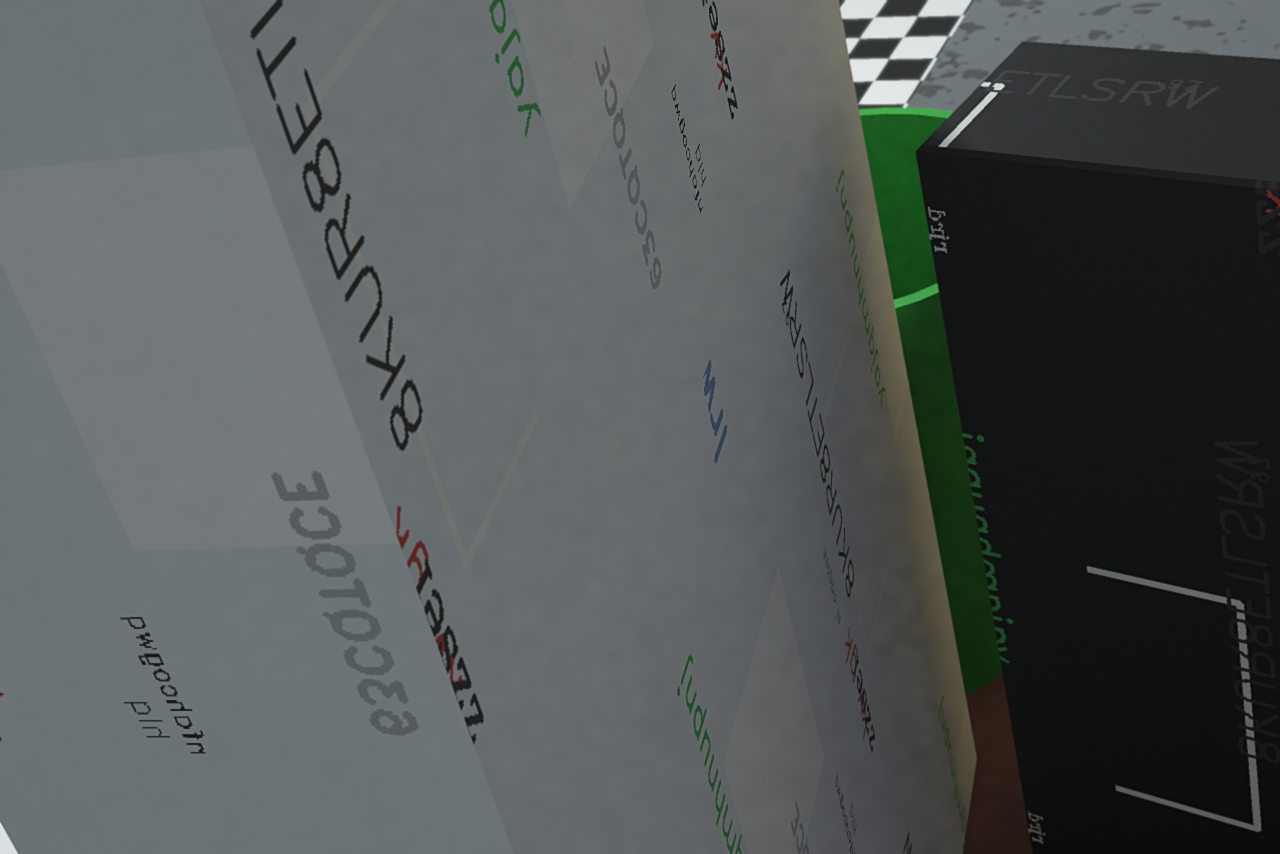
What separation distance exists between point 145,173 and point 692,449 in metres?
0.111

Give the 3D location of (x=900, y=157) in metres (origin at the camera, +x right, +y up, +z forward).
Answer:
(0.059, 0.061, 0.461)

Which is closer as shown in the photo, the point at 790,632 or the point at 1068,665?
the point at 790,632

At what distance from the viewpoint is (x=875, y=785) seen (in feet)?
1.140

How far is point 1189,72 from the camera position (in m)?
0.313

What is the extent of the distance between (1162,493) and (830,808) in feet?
0.239

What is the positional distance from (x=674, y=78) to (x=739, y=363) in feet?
0.140

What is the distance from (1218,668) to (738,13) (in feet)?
0.458

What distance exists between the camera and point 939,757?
1.325 feet

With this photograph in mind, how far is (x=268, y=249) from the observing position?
158mm

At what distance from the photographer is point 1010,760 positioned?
17.47 inches

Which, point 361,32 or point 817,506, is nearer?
point 361,32

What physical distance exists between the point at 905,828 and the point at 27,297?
0.240m

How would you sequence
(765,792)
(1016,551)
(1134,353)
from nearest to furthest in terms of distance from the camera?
(765,792) < (1134,353) < (1016,551)

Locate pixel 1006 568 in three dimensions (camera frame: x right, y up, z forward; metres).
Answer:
(0.064, -0.025, 0.356)

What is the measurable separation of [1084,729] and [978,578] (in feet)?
0.253

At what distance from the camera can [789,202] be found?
308mm

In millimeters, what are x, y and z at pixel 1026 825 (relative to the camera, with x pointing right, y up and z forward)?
(81, -83, 427)

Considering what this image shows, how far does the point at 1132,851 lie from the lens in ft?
1.252

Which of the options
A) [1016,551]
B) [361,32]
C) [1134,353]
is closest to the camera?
[361,32]

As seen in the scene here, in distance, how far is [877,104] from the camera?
234.8 centimetres

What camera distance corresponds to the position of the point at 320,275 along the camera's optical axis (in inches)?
6.39

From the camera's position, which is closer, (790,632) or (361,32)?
(361,32)
